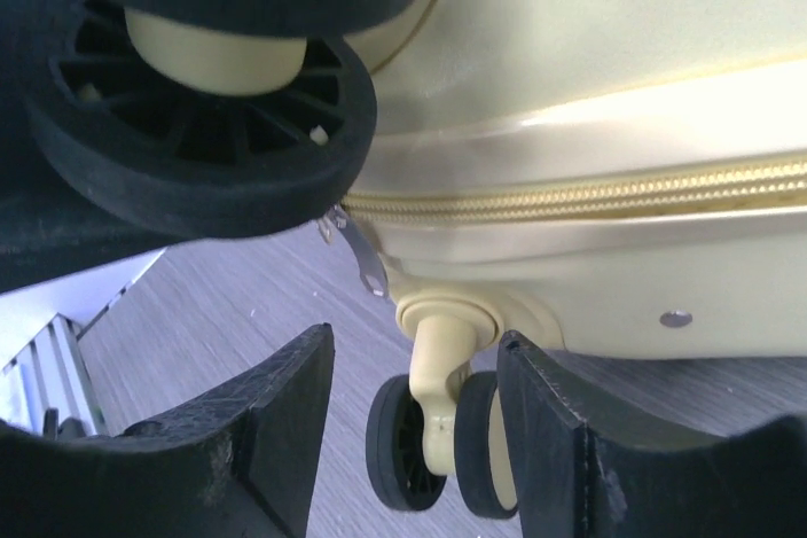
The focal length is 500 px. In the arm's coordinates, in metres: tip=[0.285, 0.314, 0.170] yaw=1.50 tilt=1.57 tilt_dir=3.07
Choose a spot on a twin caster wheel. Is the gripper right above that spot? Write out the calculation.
Twin caster wheel: at (406, 484)
Where the gripper would land: (412, 341)
Offset right in the image ≈ -0.031 m
Offset up in the image ≈ -0.021 m
Image right, in the arm's axes = (cos(yaw), sin(yaw)) = (cos(1.50), sin(1.50)) = (0.071, 0.997)
Image up, in the arm's axes = (-sin(yaw), cos(yaw)) = (-0.997, 0.071)
Move = offset right · image right + offset up · image up = -0.031 · (0.071, 0.997) + (-0.021) · (-0.997, 0.071) = (0.019, -0.032) m
Goal = tip + move = (0.285, 0.314) + (0.019, -0.032) = (0.304, 0.282) m
Distance to move = √(0.019² + (-0.032)²) = 0.037 m
Lined up (within 0.02 m)? 0.037 ≥ 0.02, so no
